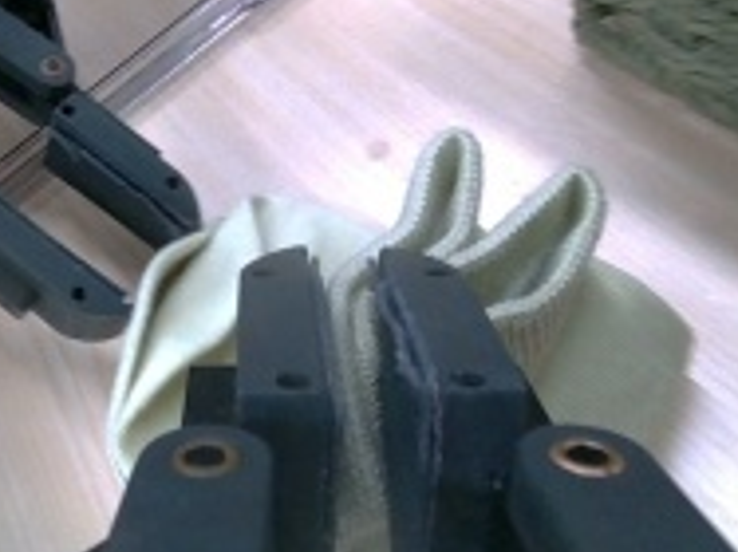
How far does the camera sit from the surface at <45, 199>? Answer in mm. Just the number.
235
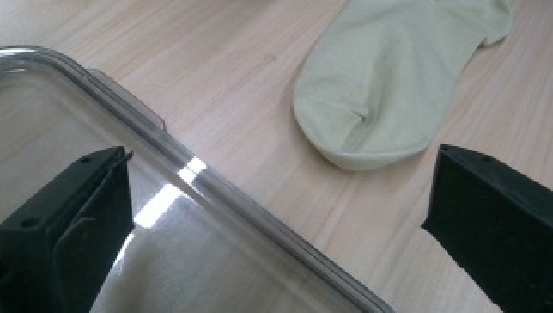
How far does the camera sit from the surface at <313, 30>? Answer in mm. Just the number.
199
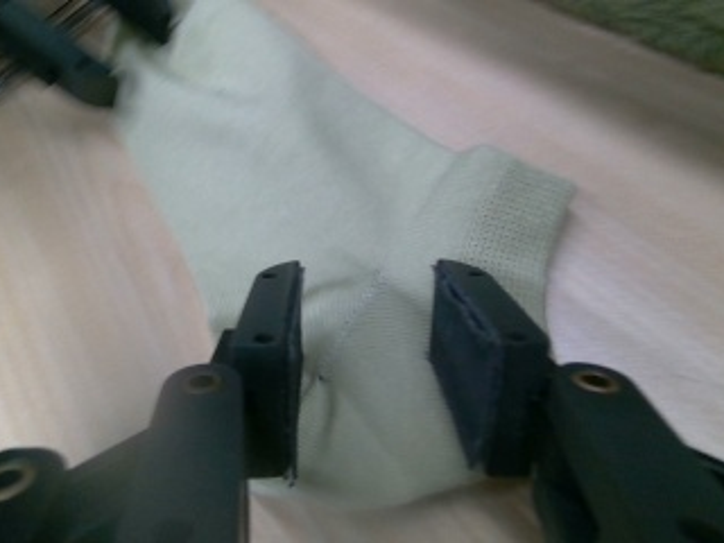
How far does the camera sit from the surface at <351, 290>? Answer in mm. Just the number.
123
